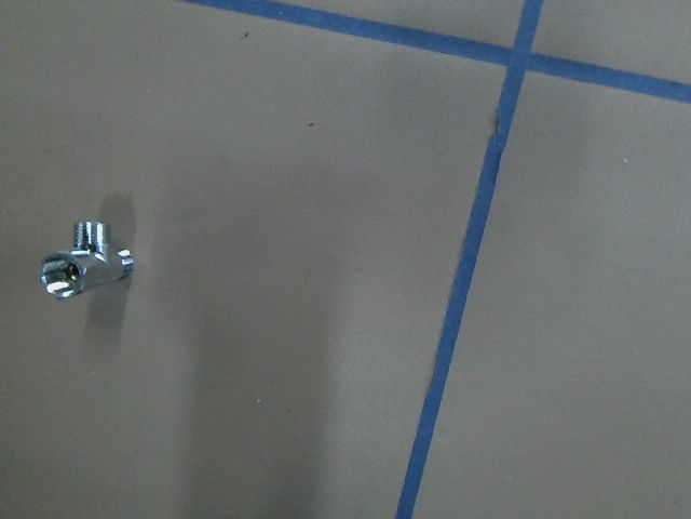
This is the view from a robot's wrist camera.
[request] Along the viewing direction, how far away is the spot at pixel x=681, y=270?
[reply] Approx. 11.4 inches
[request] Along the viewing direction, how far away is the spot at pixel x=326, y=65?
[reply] Approx. 11.5 inches
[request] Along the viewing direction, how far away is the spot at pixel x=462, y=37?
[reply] Approx. 11.2 inches
